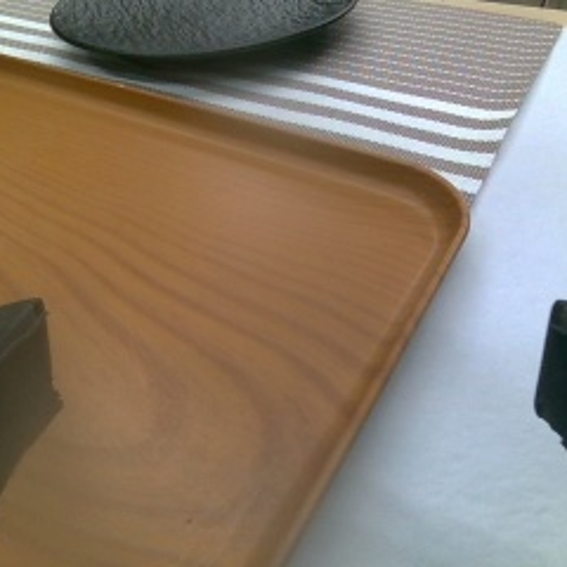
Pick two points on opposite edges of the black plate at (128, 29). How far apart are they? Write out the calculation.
Actual size ≈ 16.7 cm
Opposite edges: (53, 29), (315, 29)
Apparent size = 315 - 53 = 262 px
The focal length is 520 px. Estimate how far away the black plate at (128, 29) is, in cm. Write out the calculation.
Distance from the camera = focal length · actual size / apparent size = 520 · 16.7 / 262 = 33.1 cm
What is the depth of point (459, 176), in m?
0.223
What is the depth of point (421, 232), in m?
0.194
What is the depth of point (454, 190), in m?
0.195
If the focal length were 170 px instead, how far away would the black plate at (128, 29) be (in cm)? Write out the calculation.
Distance from the camera = focal length · actual size / apparent size = 170 · 16.7 / 262 = 10.8 cm
